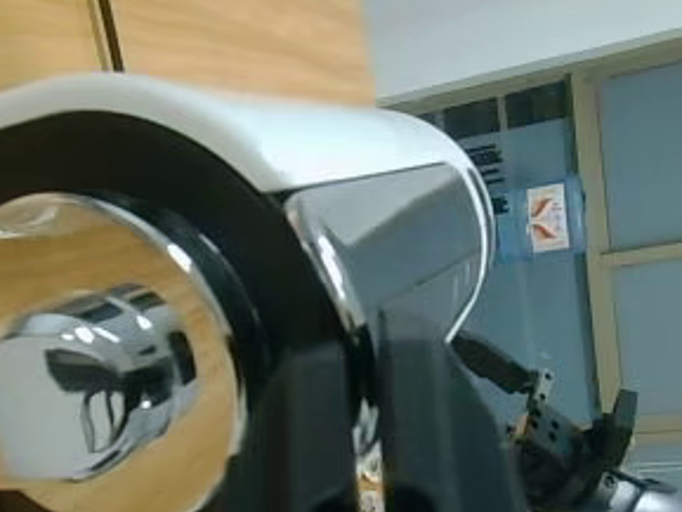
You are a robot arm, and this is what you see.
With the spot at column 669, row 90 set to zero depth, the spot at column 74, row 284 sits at -219.0 cm.
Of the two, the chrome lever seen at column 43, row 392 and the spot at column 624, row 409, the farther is the spot at column 624, row 409.
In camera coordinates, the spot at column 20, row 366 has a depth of 10.9 cm.
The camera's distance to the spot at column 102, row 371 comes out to 11.1 cm.
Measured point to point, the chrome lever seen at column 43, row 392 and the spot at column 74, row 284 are 2.5 cm apart.
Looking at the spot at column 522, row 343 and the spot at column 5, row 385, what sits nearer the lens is the spot at column 5, row 385.
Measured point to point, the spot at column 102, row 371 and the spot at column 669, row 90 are 251.1 cm apart.
